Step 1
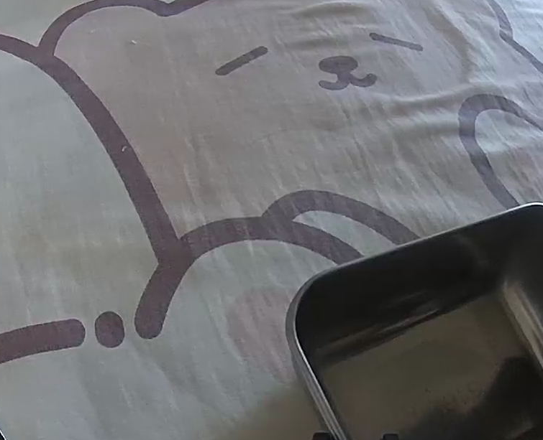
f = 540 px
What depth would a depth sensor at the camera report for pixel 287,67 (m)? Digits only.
0.304
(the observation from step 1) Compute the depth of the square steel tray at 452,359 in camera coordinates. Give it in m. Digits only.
0.203
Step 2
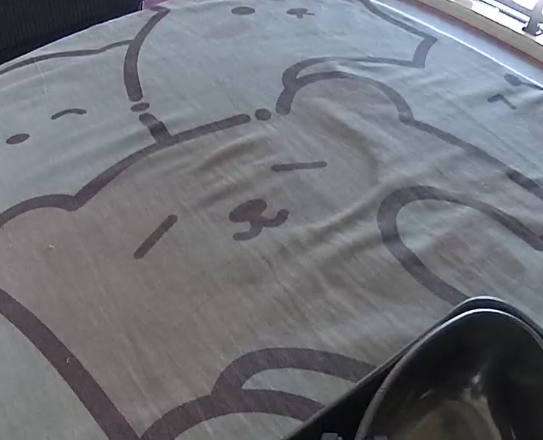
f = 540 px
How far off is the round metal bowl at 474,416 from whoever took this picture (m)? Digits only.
0.186
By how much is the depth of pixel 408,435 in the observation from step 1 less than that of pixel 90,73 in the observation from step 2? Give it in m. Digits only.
0.263
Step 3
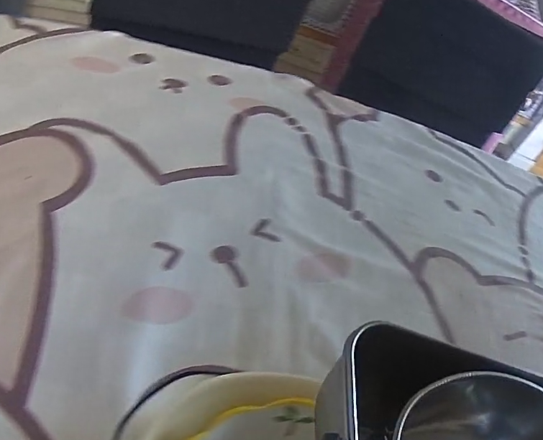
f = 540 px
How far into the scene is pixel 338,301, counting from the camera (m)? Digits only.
0.420
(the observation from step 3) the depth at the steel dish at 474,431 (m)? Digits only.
0.184
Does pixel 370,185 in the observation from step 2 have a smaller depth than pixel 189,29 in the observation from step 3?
yes
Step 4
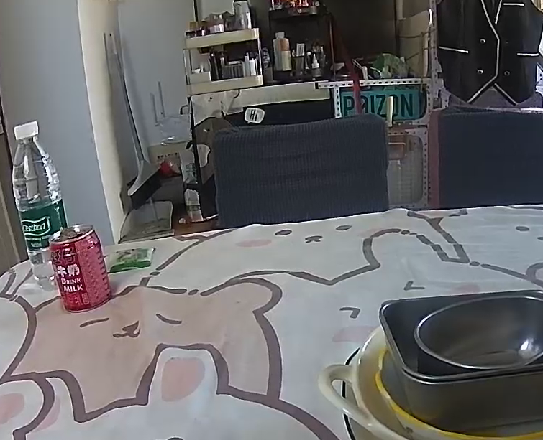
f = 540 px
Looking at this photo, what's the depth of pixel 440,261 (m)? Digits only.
0.652
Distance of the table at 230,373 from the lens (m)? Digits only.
0.476
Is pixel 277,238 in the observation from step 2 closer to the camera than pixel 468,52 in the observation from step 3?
yes
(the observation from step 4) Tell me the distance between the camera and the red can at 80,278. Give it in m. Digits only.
0.635
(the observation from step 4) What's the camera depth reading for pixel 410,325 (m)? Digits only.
0.342
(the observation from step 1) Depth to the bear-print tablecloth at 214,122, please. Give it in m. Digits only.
0.273
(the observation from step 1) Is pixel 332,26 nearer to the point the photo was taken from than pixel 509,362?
no
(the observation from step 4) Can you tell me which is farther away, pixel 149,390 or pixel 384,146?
pixel 384,146
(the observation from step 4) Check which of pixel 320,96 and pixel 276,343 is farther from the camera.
pixel 320,96
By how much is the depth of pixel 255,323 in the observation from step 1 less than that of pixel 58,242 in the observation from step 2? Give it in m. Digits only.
0.090
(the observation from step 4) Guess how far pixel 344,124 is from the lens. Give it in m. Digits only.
1.197
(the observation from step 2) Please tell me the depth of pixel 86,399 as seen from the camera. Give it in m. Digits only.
0.234
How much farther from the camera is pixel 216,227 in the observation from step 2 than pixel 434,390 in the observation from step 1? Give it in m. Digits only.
0.116
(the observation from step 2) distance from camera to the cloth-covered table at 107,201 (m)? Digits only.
0.332
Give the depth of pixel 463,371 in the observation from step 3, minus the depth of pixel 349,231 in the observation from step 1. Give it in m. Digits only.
-0.055
